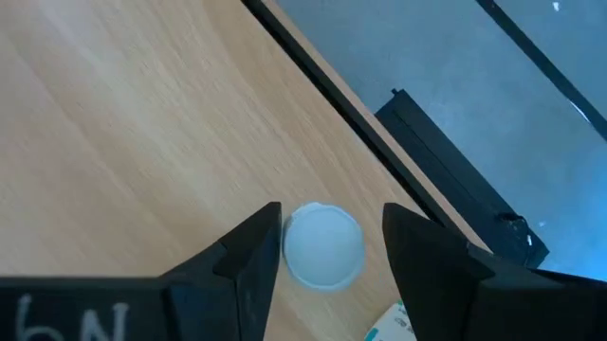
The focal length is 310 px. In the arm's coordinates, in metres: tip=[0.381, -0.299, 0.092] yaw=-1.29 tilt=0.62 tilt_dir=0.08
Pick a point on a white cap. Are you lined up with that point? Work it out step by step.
White cap: at (323, 243)
Where the gripper would land if lowered vertically: (333, 221)
Error right in the image ≈ -0.006 m
Error up in the image ≈ -0.008 m
Image right, in the arm's axes = (cos(yaw), sin(yaw)) = (cos(-1.29), sin(-1.29)) = (0.277, -0.961)
Image up, in the arm's axes = (-sin(yaw), cos(yaw)) = (0.961, 0.277)
Move = error right × image right + error up × image up = -0.006 × (0.277, -0.961) + (-0.008) × (0.961, 0.277) = (-0.009, 0.004) m
Target = tip + move = (0.381, -0.299) + (-0.009, 0.004) = (0.372, -0.295) m
Distance to move = √((-0.009)² + 0.004²) = 0.010 m
Lined up (within 0.02 m)? 0.010 < 0.02, so yes
